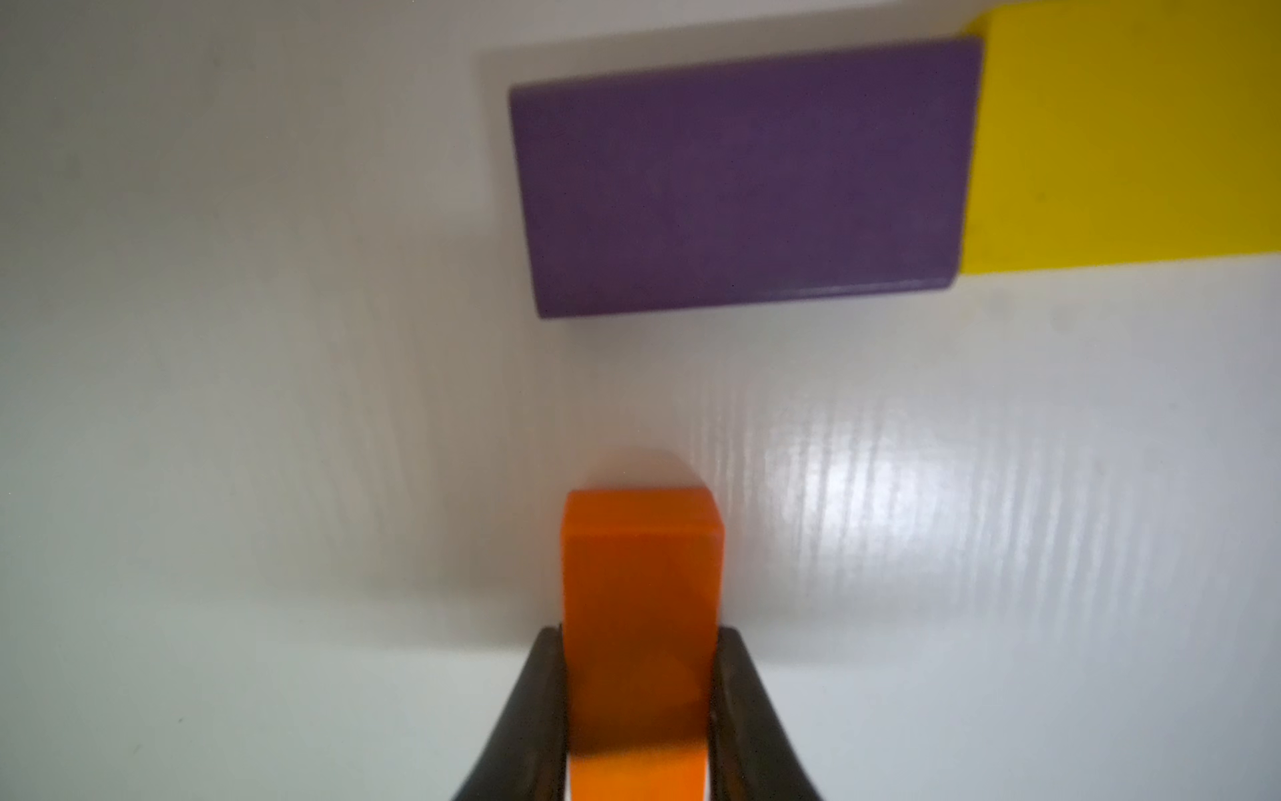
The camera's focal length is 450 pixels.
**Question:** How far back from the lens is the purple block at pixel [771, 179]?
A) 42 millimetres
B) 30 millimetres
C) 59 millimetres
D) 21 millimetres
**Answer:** C)

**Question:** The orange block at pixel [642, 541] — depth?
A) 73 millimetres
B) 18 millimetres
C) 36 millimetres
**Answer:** A)

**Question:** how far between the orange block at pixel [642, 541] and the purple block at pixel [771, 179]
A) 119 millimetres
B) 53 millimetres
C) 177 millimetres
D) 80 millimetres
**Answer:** B)

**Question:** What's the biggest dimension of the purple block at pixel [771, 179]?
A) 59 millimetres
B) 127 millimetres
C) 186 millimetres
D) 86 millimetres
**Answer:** A)

